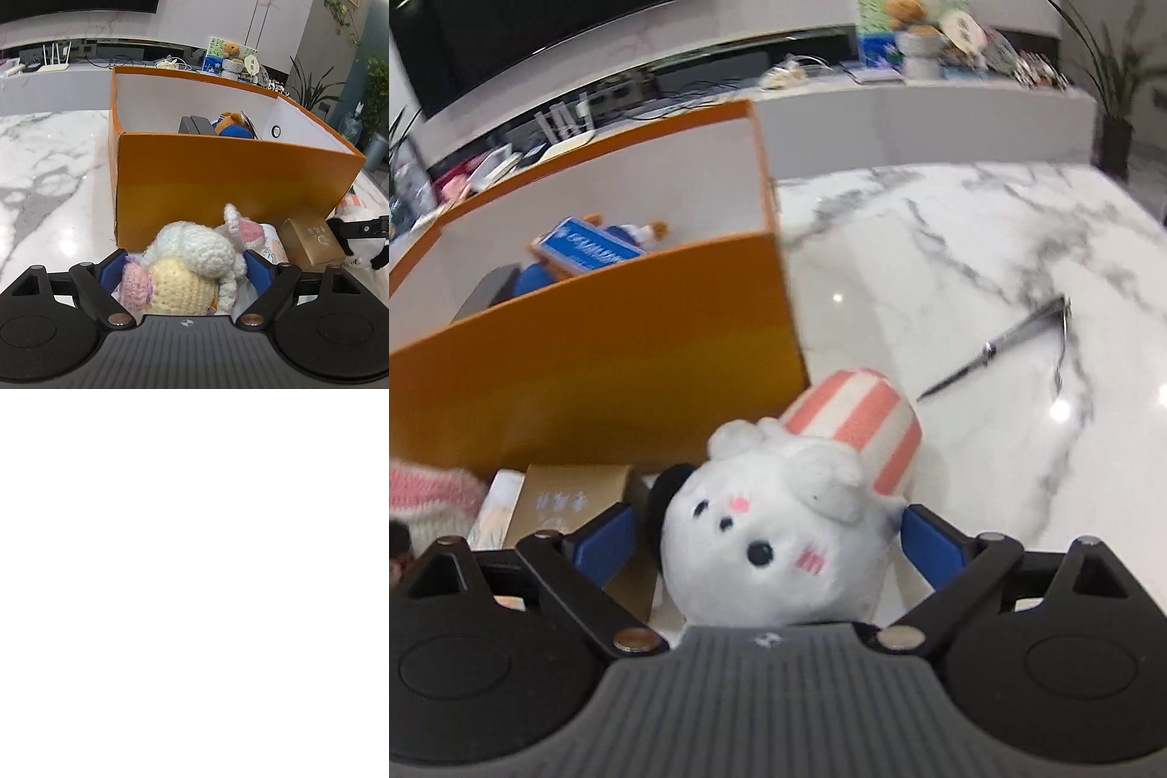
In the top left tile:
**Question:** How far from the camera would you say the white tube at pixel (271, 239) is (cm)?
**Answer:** Around 17.2 centimeters.

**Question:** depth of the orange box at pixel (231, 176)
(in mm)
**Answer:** Maybe 142 millimeters.

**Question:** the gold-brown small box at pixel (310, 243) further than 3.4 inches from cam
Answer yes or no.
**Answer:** Yes.

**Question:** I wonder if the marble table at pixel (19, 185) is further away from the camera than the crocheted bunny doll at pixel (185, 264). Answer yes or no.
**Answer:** Yes.

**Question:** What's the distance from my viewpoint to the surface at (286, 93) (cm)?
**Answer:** Approximately 130.1 centimeters.

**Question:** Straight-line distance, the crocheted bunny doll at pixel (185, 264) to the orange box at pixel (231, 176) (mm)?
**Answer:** Approximately 65 millimeters.

